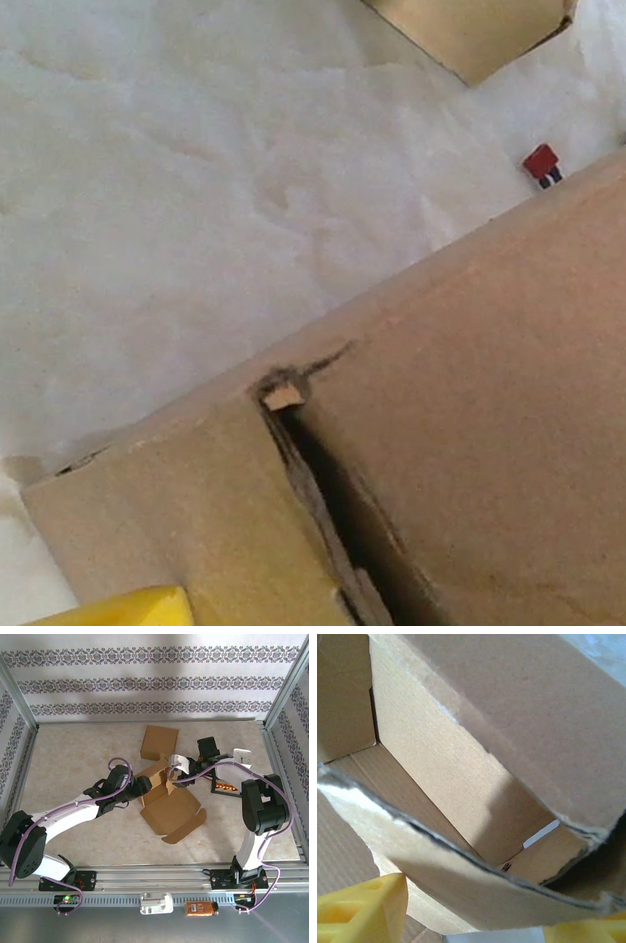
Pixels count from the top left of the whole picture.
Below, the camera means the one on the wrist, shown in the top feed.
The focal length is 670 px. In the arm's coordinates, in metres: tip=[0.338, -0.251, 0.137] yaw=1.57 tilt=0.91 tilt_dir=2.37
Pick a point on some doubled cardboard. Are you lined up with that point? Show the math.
Doubled cardboard: pixel (543, 409)
Going straight down, the gripper lands at: (401, 624)
Offset right in the image ~ -0.005 m (measured parallel to the ground, though from here the point appears right of the landing spot)
Offset up in the image ~ 0.028 m
Image right, in the arm's axes = (cos(yaw), sin(yaw)) = (cos(1.57), sin(1.57)) = (0.001, 1.000)
Image up, in the arm's axes = (-sin(yaw), cos(yaw)) = (-1.000, 0.001)
Move = offset right * image right + offset up * image up = -0.005 * (0.001, 1.000) + 0.028 * (-1.000, 0.001) = (-0.028, -0.005) m
New position = tip + move = (0.338, -0.251) + (-0.028, -0.005) = (0.310, -0.256) m
Distance to move = sqrt((-0.028)**2 + (-0.005)**2) = 0.028 m
Lined up (within 0.02 m)? 0.028 >= 0.02, so no
